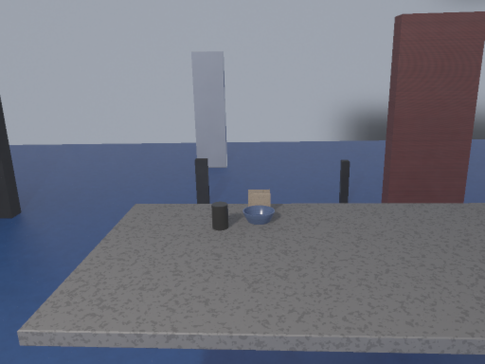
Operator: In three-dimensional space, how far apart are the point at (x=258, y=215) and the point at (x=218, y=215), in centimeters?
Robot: 13.6 centimetres.
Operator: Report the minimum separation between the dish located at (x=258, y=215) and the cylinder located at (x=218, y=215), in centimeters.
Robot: 4.6 centimetres.
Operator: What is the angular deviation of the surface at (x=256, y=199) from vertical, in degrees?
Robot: 0°.
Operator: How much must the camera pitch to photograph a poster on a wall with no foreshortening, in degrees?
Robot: 16°.
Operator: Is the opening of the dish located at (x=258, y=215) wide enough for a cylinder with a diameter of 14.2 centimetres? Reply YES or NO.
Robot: NO.
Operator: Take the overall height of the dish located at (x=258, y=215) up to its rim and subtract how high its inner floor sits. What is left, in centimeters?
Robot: 2.2 centimetres.
